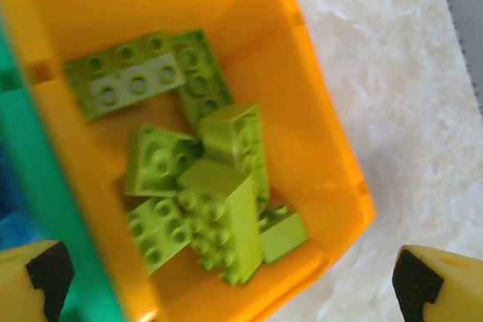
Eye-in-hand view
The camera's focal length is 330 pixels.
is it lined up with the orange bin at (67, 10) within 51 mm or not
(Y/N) N.
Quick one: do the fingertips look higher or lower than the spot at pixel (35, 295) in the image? Higher.
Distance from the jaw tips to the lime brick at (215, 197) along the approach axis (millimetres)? 55 mm.
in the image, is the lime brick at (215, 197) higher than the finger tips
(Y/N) Y.
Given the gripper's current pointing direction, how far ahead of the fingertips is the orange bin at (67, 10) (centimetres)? 5.7 cm.
